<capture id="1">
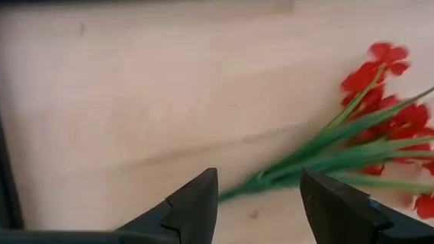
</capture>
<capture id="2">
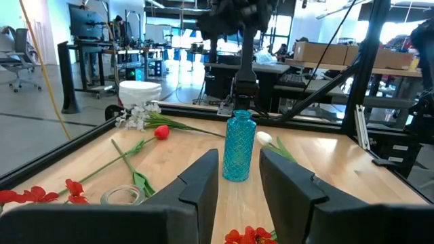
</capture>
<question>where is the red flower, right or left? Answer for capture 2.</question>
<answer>left</answer>
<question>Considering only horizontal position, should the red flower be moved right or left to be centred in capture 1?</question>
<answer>left</answer>
